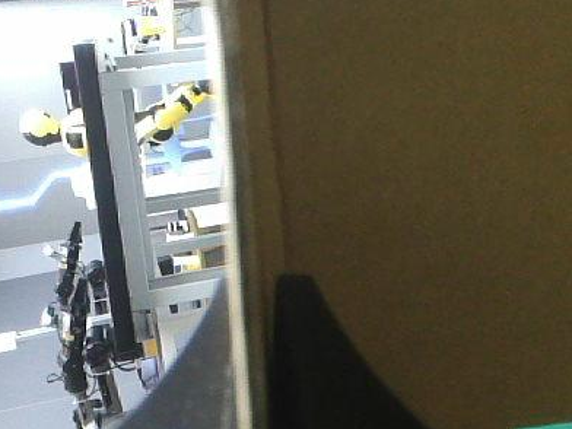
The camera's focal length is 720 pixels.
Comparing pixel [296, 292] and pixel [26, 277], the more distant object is pixel [26, 277].
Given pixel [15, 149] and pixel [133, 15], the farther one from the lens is pixel [15, 149].
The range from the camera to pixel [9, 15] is 4.61 m.
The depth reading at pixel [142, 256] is 2.18 m.
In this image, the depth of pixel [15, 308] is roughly 4.94 m.
